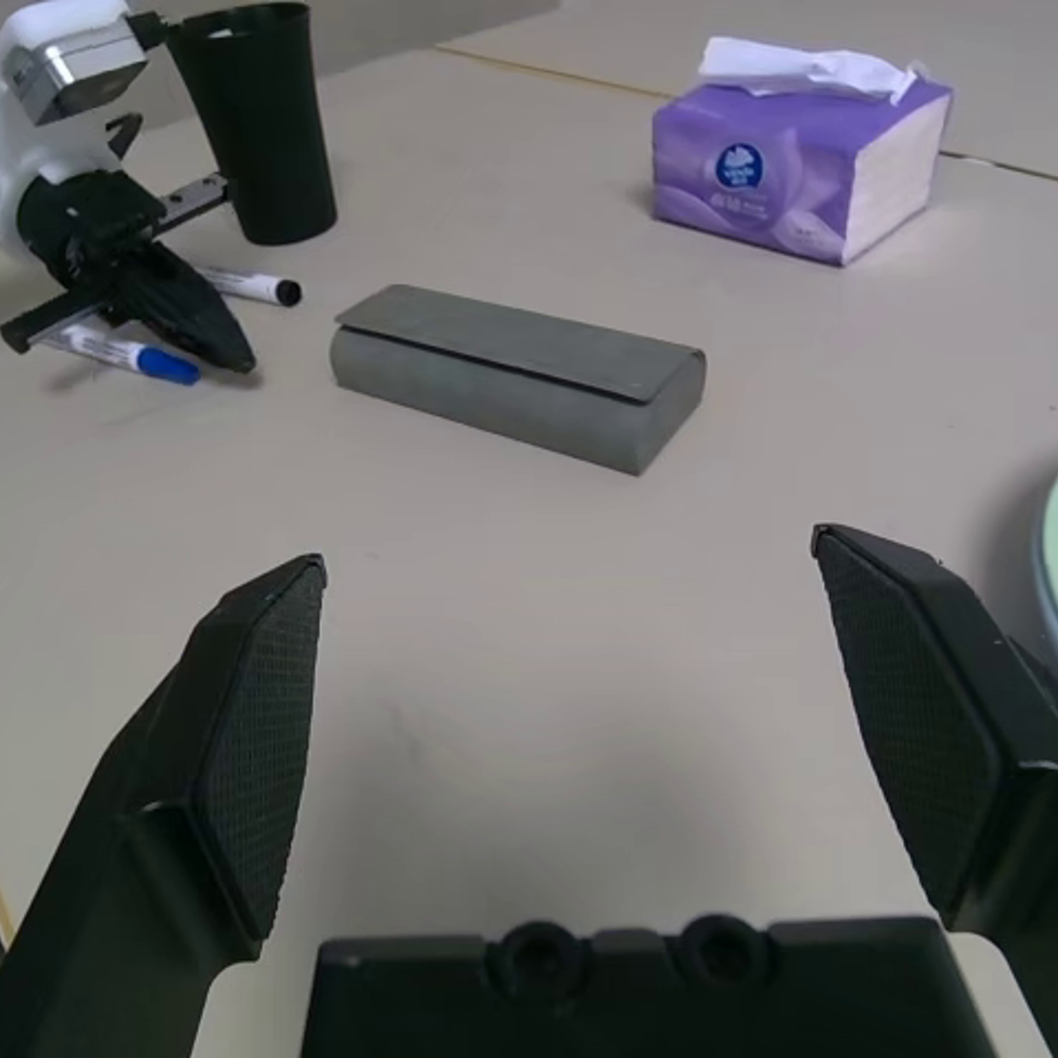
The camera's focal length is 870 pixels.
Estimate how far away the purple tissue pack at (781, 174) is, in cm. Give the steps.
Actual span ≈ 14.5 cm
Edge pixels: (656, 178), (934, 170)
Span in the image = √((934 - 656)² + (178 - 170)²) = 278 px
Distance from the camera = focal length × actual span / span in the image = 870 × 14.5 / 278 = 45.4 cm
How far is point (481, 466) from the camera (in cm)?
34.3
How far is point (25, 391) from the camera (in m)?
0.426
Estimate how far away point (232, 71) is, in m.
0.457
